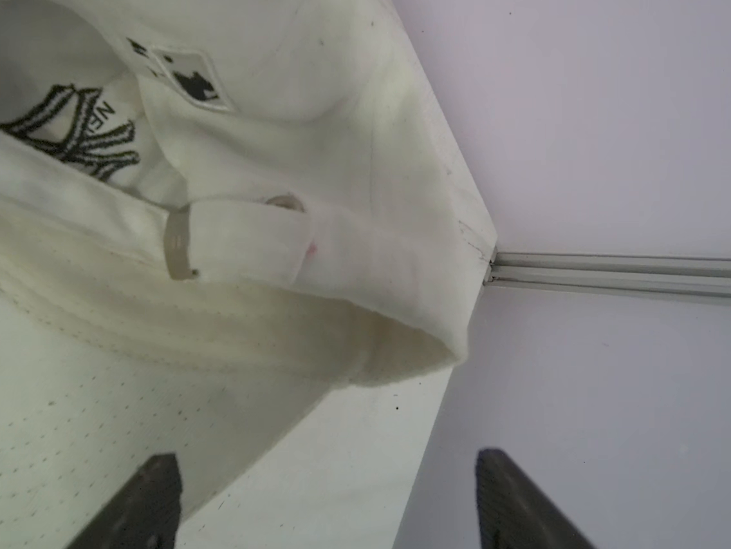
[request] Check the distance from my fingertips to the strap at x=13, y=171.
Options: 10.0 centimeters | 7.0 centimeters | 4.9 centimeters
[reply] 10.0 centimeters
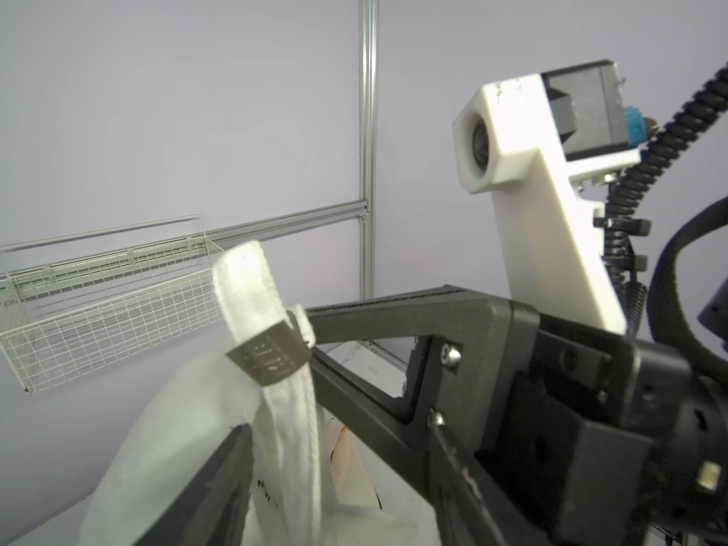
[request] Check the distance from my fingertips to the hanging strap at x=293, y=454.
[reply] 1.6 centimeters.
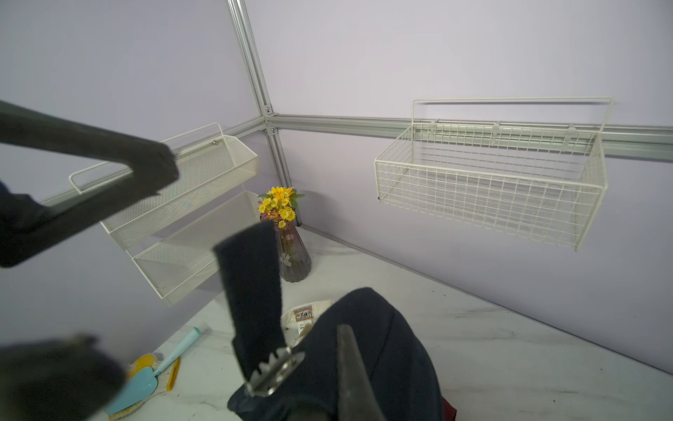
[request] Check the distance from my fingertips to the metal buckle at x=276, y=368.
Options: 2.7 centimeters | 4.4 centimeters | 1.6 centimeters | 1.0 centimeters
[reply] 2.7 centimeters
